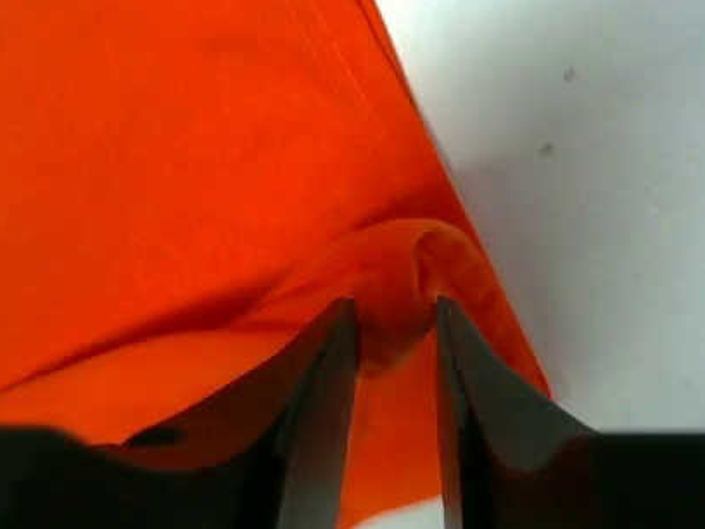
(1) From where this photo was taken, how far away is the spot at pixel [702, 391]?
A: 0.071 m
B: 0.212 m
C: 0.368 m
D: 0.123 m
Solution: B
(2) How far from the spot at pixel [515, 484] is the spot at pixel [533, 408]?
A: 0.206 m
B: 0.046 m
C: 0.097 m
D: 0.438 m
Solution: B
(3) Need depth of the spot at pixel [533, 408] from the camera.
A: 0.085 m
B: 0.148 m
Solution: A
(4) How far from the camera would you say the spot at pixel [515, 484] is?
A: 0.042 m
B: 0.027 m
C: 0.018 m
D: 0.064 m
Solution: A
